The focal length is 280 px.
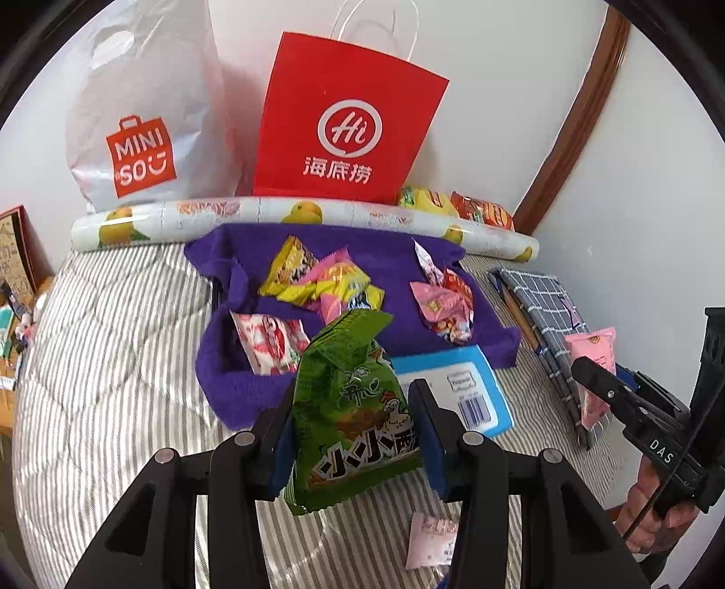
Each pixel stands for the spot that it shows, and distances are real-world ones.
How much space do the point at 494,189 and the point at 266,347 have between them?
0.669 meters

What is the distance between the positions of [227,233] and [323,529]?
315 millimetres

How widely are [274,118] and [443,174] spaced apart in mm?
402

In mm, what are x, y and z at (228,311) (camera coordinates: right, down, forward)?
(-115, -4, 229)

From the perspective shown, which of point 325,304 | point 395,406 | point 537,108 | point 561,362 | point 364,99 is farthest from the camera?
point 537,108

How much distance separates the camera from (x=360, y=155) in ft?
1.112

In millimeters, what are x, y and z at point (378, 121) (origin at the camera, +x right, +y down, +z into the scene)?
(27, -255, 301)

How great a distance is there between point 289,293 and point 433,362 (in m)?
0.144

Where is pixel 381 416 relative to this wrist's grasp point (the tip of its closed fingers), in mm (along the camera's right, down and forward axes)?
(9, 4, -30)

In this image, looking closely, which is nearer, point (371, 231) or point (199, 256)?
point (199, 256)

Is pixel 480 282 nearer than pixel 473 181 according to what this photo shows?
Yes

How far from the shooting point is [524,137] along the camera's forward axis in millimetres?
483

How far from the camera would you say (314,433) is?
0.311 ft

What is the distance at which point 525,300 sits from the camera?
39.2cm

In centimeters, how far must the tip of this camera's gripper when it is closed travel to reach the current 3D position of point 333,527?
13.5

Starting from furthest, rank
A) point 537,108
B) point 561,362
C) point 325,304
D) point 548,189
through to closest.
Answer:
1. point 548,189
2. point 537,108
3. point 561,362
4. point 325,304

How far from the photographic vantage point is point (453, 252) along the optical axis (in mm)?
400

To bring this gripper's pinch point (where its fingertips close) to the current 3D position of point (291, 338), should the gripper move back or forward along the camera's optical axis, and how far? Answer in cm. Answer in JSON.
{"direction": "forward", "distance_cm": 11.5}

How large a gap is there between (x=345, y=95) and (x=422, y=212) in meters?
0.217

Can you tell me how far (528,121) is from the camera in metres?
0.446

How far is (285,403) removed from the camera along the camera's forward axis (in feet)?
0.317

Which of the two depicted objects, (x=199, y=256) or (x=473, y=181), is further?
(x=473, y=181)

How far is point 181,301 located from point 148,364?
3.18 inches

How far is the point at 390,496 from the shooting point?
196 millimetres

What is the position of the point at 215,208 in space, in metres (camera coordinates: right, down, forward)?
(-0.170, -0.127, 0.283)

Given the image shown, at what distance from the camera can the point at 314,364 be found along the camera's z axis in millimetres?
99

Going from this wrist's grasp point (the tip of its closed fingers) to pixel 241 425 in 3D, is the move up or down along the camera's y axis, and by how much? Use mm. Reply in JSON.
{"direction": "down", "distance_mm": 54}
